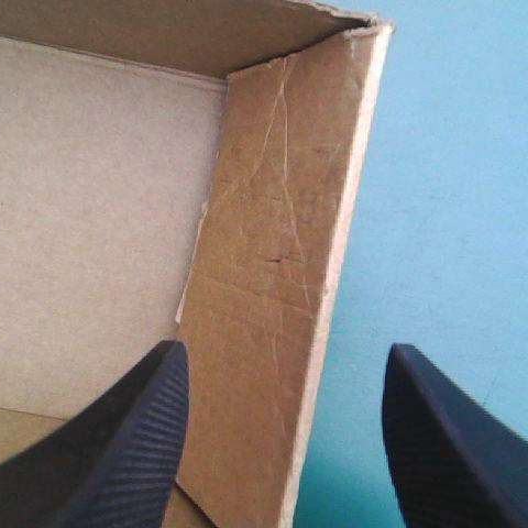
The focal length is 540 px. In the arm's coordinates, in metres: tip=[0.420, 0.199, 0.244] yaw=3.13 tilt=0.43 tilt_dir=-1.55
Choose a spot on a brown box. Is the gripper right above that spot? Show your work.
Brown box: at (145, 164)
Going straight down, the gripper lands at: (285, 349)
Offset right in the image ≈ -0.068 m
Offset up in the image ≈ 0.075 m
Image right, in the arm's axes = (cos(yaw), sin(yaw)) = (cos(3.13), sin(3.13)) = (-1.000, 0.012)
Image up, in the arm's axes = (-sin(yaw), cos(yaw)) = (-0.012, -1.000)
Move = offset right × image right + offset up × image up = -0.068 × (-1.000, 0.012) + 0.075 × (-0.012, -1.000) = (0.067, -0.076) m
New position = tip + move = (0.420, 0.199) + (0.067, -0.076) = (0.487, 0.123) m
Length of the move = √(0.067² + (-0.076)²) = 0.101 m
Lined up (within 0.02 m)? 0.101 ≥ 0.02, so no
